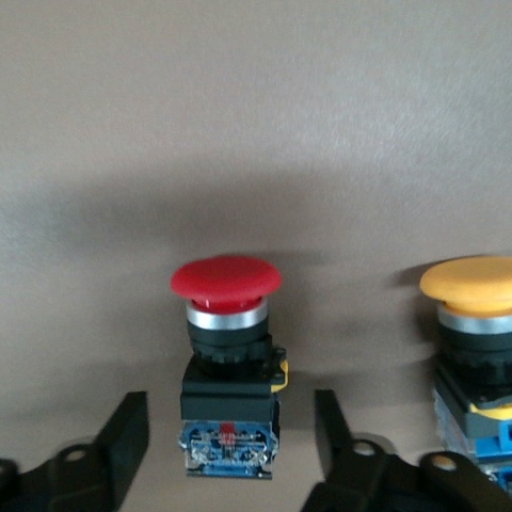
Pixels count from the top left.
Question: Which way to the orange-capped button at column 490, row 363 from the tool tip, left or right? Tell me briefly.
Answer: right

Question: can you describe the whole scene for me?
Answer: a plain grayish-beige surface fills most of the view, with soft shadows across it. a push button with a wide domed cap is near the middle and another is partly cut off at the right edge, both with silver collars and dark bodies. two black gripper fingers reach in from the bottom.

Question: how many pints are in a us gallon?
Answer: 8 pints

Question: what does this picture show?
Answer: two mushroom-head push buttons with wide colored caps sit on a plain grayish surface, with black gripper fingers at the bottom edge.

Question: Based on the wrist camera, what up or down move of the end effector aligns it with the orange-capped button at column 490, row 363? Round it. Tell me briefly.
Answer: Approximately 3 cm up.

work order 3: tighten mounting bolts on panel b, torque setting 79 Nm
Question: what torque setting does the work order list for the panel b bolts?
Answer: the work order lists a torque setting of 79 Nm.

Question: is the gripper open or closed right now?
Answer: the gripper is open, with a gap between its two fingers.

